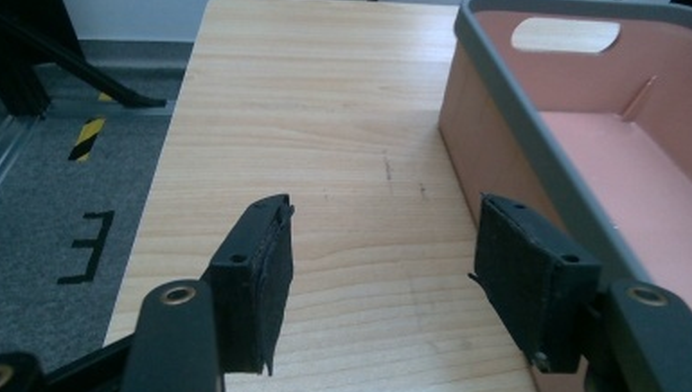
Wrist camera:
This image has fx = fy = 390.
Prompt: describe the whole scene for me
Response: a black two-fingered gripper is held open over a light wooden table, with nothing between its fingers. a pink bin with a grey rim sits on the right side of the table. to the left there's a grey floor with black tape marks and some yellow and black striped tape.

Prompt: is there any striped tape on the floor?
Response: yes, there's a piece of yellow and black striped tape on the floor.

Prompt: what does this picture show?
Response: an open black gripper above a pale wood tabletop, with a pink, grey-rimmed bin on the right and a grey floor on the left.

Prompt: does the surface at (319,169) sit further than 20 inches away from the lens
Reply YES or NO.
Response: NO

